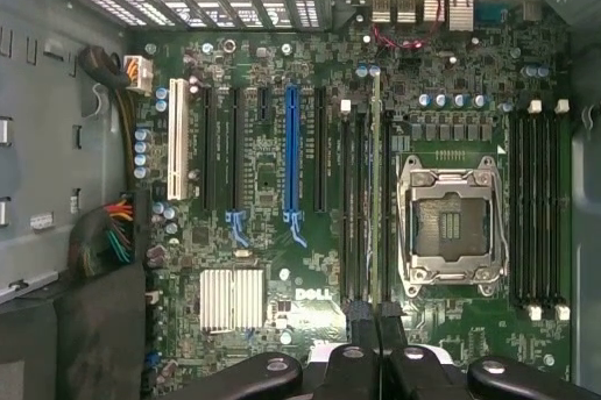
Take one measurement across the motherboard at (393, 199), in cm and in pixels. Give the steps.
Actual size ≈ 30.4 cm
Opposite edges: (153, 209), (568, 192)
Apparent size = √((568 − 153)² + (209 − 192)²) = 415 px
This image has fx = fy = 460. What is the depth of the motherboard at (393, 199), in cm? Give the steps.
Depth = focal length × actual size / apparent size = 460 × 30.4 / 415 = 33.7 cm
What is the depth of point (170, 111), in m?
0.323
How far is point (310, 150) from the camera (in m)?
0.336
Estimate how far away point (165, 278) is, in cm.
33.2
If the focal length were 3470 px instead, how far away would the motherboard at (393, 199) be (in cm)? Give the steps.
Depth = focal length × actual size / apparent size = 3470 × 30.4 / 415 = 254.2 cm
